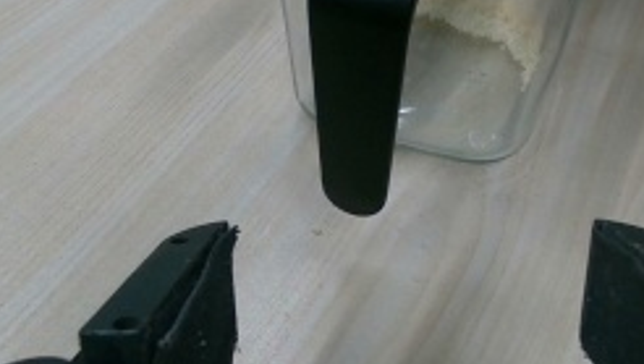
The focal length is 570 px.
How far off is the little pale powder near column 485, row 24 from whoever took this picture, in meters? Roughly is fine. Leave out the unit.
0.12
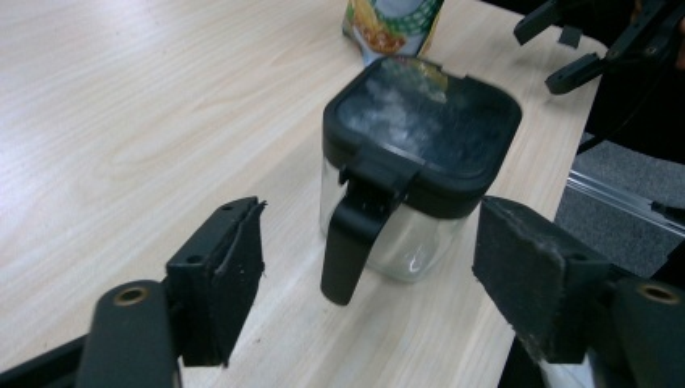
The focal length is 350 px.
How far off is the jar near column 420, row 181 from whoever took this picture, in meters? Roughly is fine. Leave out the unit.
0.13
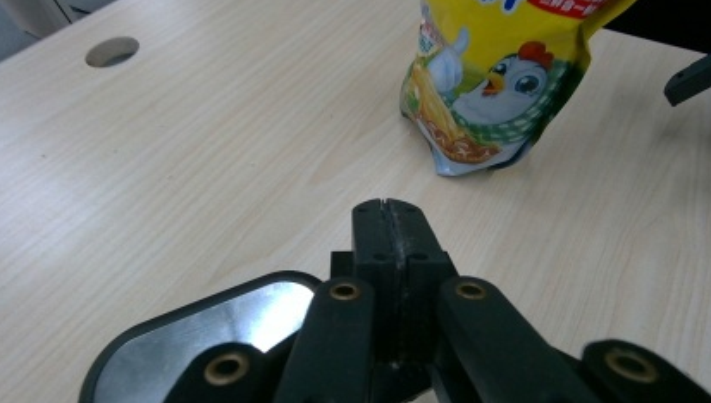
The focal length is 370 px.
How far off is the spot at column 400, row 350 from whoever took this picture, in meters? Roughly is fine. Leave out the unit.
0.08
